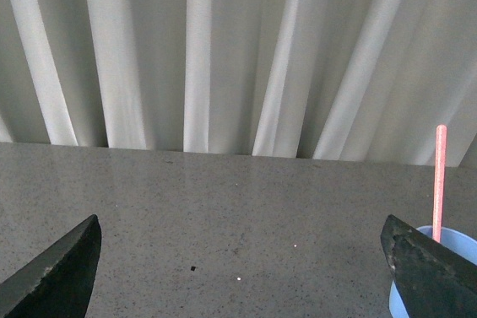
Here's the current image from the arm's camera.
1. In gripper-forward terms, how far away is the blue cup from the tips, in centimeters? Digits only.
17.7
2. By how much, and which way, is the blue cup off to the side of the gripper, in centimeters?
24.8 to the right
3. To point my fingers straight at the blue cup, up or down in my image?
down
